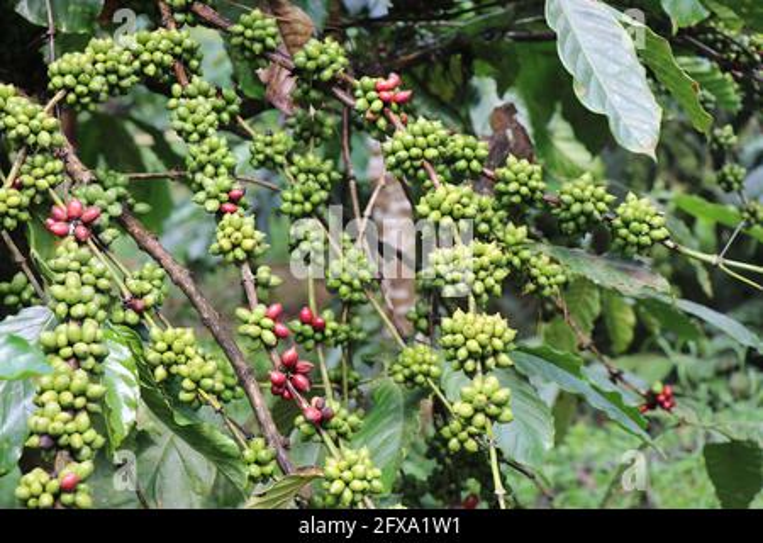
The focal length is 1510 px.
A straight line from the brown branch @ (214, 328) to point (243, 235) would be 3 inches long.
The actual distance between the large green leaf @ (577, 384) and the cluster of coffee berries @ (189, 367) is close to 13 inches.
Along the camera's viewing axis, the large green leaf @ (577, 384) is 47 inches out.
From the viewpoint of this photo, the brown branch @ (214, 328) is 42 inches away.
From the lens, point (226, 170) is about 45 inches away.
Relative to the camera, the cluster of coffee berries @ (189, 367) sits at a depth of 41 inches.
